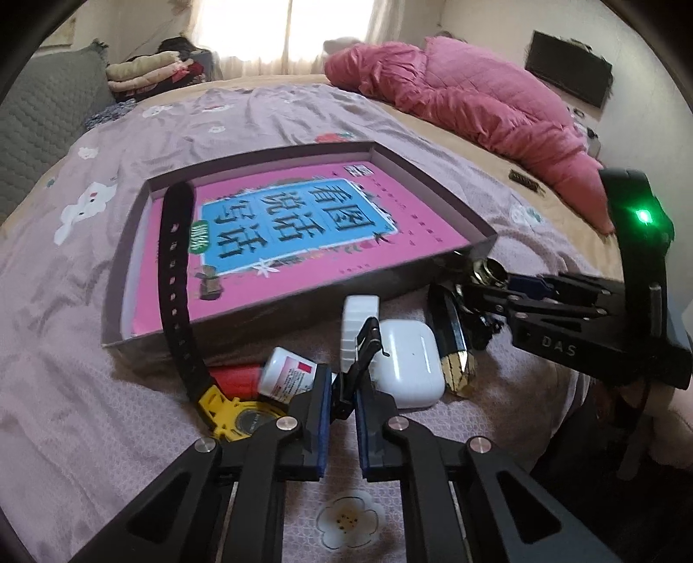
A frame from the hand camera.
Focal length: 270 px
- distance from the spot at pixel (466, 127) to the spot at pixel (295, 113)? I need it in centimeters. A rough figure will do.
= 49
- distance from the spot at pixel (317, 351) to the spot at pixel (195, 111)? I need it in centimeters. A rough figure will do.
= 72
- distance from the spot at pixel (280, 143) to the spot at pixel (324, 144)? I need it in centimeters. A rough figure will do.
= 11
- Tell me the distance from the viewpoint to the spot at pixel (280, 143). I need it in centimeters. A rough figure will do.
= 36
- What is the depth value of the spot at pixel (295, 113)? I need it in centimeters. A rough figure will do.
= 48
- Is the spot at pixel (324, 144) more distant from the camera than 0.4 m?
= no
